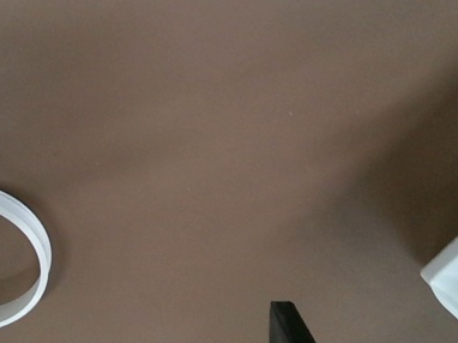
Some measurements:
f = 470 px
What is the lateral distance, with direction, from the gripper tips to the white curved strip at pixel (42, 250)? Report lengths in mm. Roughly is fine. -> From here, 105 millimeters left.
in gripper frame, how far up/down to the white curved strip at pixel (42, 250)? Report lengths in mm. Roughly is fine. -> Go 67 millimeters down.
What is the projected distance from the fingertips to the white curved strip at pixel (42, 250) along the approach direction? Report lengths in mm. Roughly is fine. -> Close to 269 millimeters.
